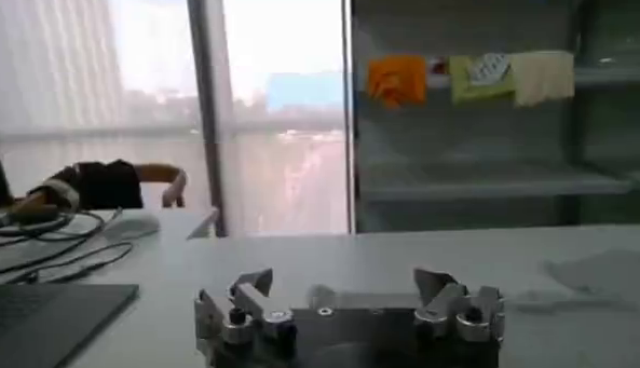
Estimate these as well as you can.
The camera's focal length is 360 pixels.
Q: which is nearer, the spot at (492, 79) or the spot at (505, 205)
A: The spot at (492, 79)
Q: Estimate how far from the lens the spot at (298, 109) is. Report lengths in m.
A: 1.77 meters
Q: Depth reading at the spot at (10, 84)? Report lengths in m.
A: 1.84 meters
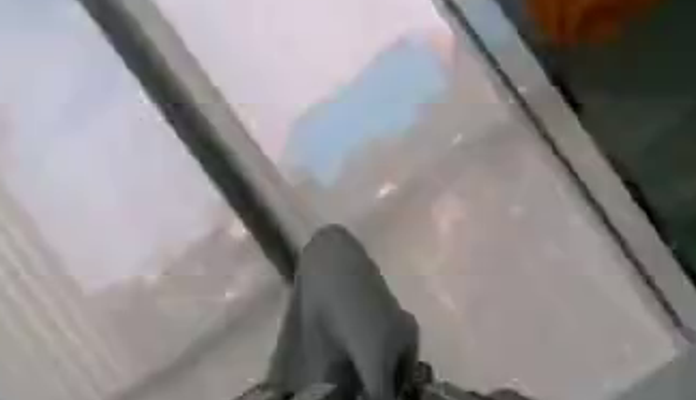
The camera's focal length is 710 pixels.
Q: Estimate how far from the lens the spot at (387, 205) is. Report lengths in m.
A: 1.83 meters
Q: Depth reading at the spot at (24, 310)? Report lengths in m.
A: 2.00 meters
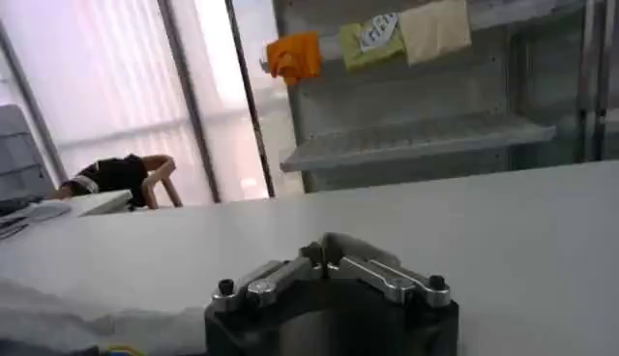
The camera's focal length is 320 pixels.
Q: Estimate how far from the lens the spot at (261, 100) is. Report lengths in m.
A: 1.65 meters
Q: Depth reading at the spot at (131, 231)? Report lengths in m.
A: 0.62 meters
